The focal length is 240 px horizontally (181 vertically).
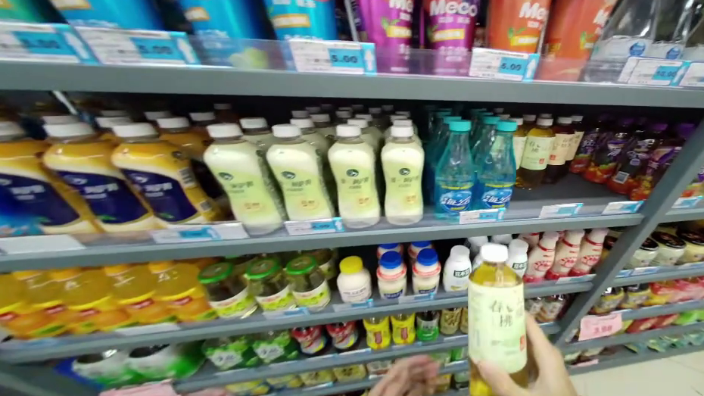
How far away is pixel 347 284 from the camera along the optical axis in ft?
1.88

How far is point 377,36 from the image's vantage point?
253 mm

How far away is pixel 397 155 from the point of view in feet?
1.07

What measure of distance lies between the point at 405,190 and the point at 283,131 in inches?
7.56

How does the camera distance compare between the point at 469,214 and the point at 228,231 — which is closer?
the point at 469,214

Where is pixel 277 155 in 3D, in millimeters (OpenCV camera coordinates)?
(-89, -74, 355)

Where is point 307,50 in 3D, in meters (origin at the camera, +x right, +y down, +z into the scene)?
(-0.045, -0.195, 0.246)

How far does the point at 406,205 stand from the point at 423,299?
13.39 inches

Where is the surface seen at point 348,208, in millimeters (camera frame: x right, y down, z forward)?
(-2, 20, 405)

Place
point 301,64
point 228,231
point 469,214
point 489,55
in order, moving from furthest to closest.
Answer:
point 228,231, point 469,214, point 301,64, point 489,55

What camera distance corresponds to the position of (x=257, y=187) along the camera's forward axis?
1.332ft

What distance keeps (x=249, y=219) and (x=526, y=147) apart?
509 millimetres

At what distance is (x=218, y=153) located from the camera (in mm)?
377

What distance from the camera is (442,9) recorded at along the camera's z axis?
0.715 ft

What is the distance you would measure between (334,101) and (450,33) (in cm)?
41.2

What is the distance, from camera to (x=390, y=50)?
0.856ft

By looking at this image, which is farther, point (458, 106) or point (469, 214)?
point (458, 106)

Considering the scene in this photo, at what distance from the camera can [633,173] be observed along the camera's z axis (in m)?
0.35

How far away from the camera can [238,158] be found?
1.238 feet

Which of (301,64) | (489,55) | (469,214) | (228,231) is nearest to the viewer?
(489,55)

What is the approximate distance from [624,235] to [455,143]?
1.598 feet

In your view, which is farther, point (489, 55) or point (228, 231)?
point (228, 231)

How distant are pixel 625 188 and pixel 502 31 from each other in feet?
1.68
